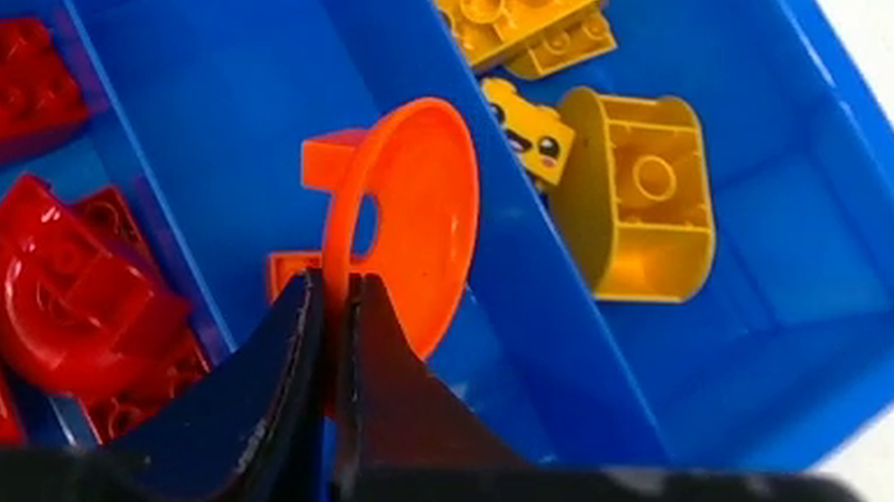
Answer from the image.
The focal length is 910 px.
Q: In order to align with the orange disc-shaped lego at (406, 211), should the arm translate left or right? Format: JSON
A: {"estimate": "right"}
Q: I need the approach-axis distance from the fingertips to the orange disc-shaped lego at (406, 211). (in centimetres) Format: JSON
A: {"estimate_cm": 3}
